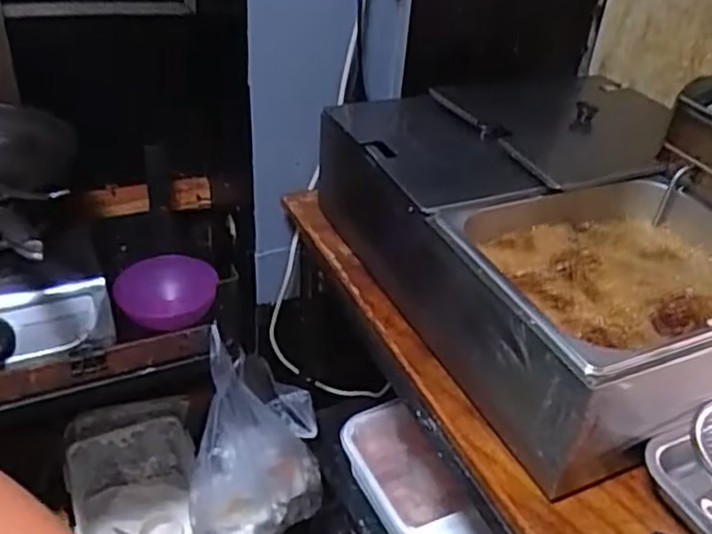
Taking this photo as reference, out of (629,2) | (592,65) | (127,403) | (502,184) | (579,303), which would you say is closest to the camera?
(579,303)

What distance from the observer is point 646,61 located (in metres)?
1.065

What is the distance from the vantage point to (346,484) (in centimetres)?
112.0

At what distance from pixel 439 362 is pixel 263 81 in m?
0.644

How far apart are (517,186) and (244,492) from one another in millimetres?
608

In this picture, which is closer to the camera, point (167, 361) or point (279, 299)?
point (167, 361)

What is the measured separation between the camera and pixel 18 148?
1088 millimetres

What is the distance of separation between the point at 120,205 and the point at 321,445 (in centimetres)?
55.1

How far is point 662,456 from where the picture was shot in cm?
65.5

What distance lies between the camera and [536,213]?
0.815m

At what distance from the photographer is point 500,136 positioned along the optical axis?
0.889 meters

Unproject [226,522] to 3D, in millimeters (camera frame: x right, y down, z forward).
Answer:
(-193, 385, 1073)

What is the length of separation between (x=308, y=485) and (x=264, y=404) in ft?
0.592

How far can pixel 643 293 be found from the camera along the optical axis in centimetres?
73.0

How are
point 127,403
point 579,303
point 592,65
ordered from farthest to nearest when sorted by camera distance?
1. point 127,403
2. point 592,65
3. point 579,303

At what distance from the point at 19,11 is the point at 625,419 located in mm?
1032

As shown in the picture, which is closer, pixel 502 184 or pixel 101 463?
pixel 502 184

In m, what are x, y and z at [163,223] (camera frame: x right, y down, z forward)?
(-0.365, -0.082, 1.376)

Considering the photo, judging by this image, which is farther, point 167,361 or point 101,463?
point 101,463

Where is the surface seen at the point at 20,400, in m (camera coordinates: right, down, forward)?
(-0.414, 0.166, 0.897)

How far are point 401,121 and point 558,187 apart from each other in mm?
246

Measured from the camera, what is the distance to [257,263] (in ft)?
3.826

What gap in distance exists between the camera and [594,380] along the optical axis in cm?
57.0
